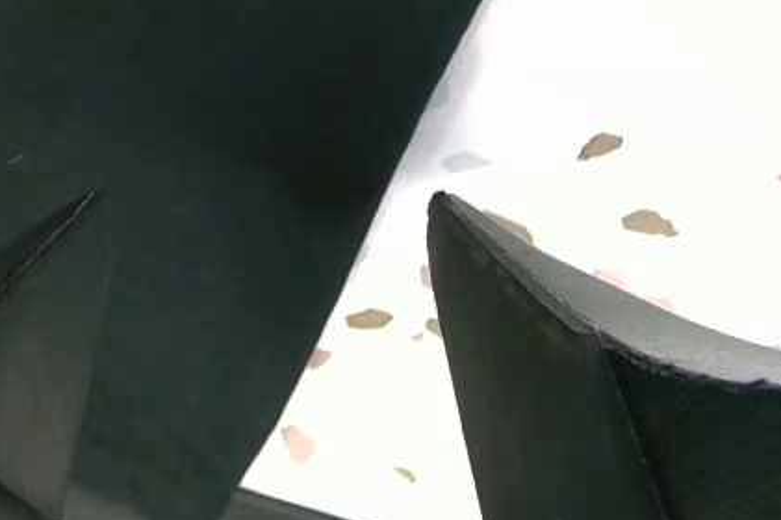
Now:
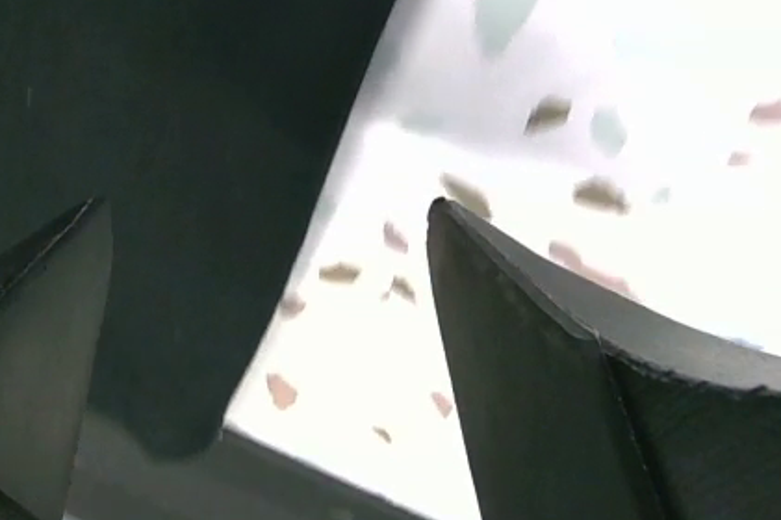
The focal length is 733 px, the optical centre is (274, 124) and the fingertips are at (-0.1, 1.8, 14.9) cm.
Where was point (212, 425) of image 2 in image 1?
[228, 492]
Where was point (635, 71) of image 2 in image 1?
[689, 99]
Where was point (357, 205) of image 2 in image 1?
[391, 247]
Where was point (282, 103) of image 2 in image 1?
[323, 147]
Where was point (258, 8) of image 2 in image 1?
[301, 49]
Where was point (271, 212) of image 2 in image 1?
[302, 263]
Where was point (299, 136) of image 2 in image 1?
[339, 179]
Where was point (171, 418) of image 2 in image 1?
[185, 493]
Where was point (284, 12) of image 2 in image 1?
[331, 52]
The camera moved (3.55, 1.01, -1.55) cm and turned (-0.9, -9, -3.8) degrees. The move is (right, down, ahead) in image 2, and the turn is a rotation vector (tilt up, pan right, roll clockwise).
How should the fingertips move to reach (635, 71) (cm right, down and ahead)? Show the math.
In image 1: (689, 99)
Lens distortion: small
Without the rotation = (689, 99) rotated by (0.9, 9, 3.8) degrees = (859, 119)
Disparity in x = 859 − 635 = 224 px
Pixels from centre = 859 − 274 = 585 px
Depth = (focal length × move right − pixels from centre × move ahead) / disparity = (733 × 3.55 − 585 × (-1.55)) / 224 = (2602.15 − (-906.75)) / 224 = 3508.9 / 224 = 15.7 cm
Right of the camera = (x − centre x) × depth / focal length = (635 − 274) × 15.7 / 733 = 7.7 cm
Down from the camera = (y − centre y) × depth / focal length = (71 − 124) × 15.7 / 733 = -1.1 cm
From the fingertips = (right, down, depth) − fingertips = (7.7, -1.1, 15.7) − (-0.1, 1.8, 14.9) = (7.8, -2.9, 0.8) cm
Would closing now pinch that exact spot? no
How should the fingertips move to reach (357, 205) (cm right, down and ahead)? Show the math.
In image 1: (391, 247)
Lens distortion: small
Without the rotation = (391, 247) rotated by (0.9, 9, 3.8) degrees = (504, 251)
Disparity in x = 504 − 357 = 147 px
Pixels from centre = 504 − 274 = 230 px
Depth = (focal length × move right − pixels from centre × move ahead) / disparity = (733 × 3.55 − 230 × (-1.55)) / 147 = (2602.15 − (-356.5)) / 147 = 2958.65 / 147 = 20.1 cm
Right of the camera = (x − centre x) × depth / focal length = (357 − 274) × 20.1 / 733 = 2.3 cm
Down from the camera = (y − centre y) × depth / focal length = (205 − 124) × 20.1 / 733 = 2.2 cm
From the fingertips = (right, down, depth) − fingertips = (2.3, 2.2, 20.1) − (-0.1, 1.8, 14.9) = (2.4, 0.4, 5.2) cm
Would closing now pinch that exact spot? no
